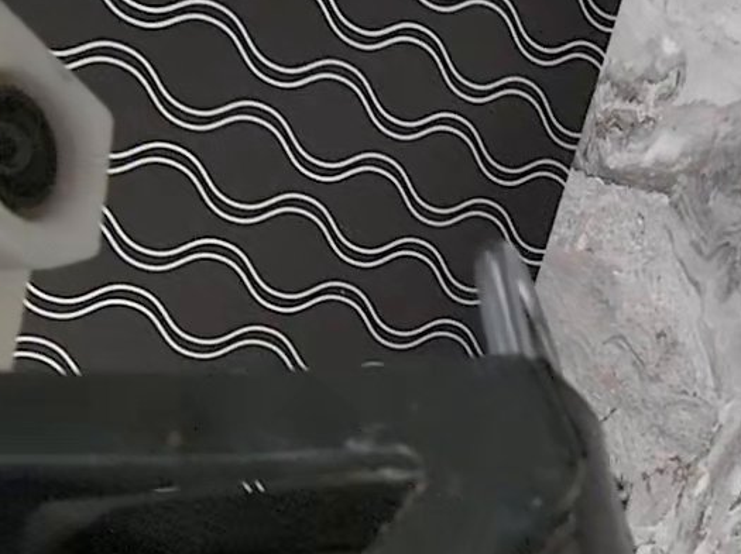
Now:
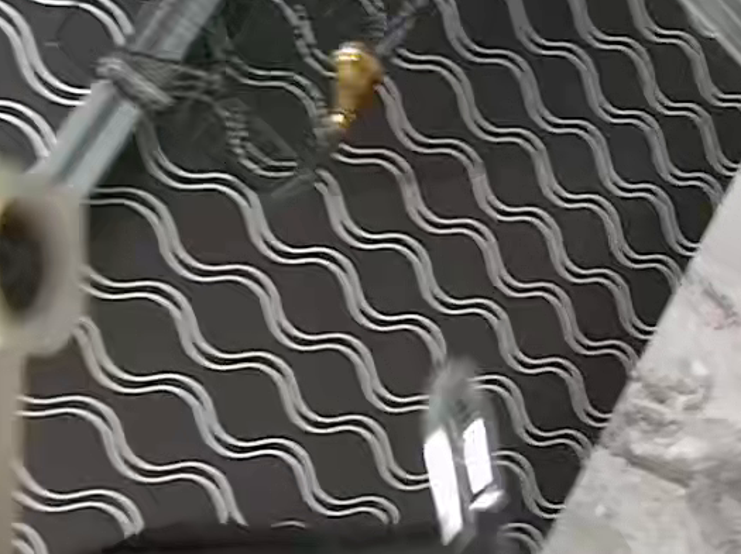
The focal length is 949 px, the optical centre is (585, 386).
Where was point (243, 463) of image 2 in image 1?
[171, 274]
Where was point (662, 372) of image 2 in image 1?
[629, 63]
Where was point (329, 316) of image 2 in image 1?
[225, 83]
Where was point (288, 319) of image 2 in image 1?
[175, 96]
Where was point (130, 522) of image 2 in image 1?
[62, 364]
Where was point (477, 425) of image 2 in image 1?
moved
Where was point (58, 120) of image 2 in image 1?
out of view
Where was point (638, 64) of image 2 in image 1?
out of view
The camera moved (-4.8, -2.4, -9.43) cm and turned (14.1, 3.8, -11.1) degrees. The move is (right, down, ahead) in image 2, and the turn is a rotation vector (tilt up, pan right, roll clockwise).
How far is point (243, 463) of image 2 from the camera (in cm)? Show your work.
Match in image 1: (171, 274)
Lens distortion: small
With the camera's turn undone = (171, 274) rotated by (-14.1, -3.8, 11.1) degrees = (106, 422)
Shift in x = 106 − 243 = -137 px
Pixels from centre = 106 − 585 = -479 px
Depth = (focal length × move right − pixels from centre × move ahead) / shift = (949 × (-4.8) − (-479) × (-9.43)) / (-137) = (-4555.2 − 4516.97) / (-137) = -9072.17 / (-137) = 66.2 cm
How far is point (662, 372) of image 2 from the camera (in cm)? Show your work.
Match in image 1: (629, 63)
Lens distortion: small, but non-square pixels can throw off triangulation
Estimated depth ≈ 69.8 cm
